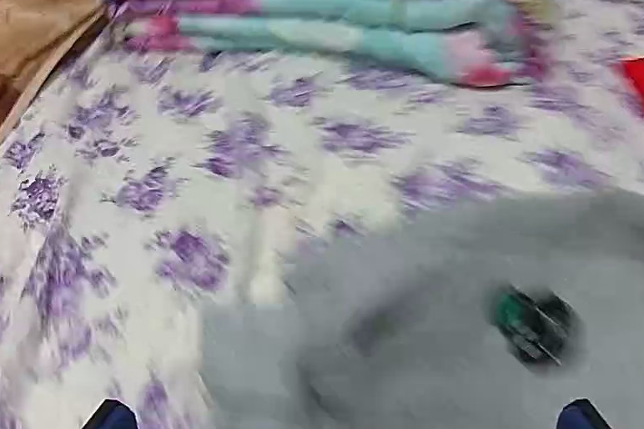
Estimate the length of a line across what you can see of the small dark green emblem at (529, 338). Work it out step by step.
Actual size ~ 3.5 cm
Edge pixels: (525, 366), (537, 293)
Size in the image = sqrt((537 - 525)**2 + (366 - 293)**2) = 74 px
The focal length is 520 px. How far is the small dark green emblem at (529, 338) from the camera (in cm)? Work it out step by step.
Distance from the camera = focal length * actual size / size in the image = 520 * 3.5 / 74 = 24.6 cm
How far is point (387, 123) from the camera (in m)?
0.370
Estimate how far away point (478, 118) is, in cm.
37.3
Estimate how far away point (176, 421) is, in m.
0.224
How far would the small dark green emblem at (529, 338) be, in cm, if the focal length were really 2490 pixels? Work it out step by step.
Distance from the camera = focal length * actual size / size in the image = 2490 * 3.5 / 74 = 117.8 cm
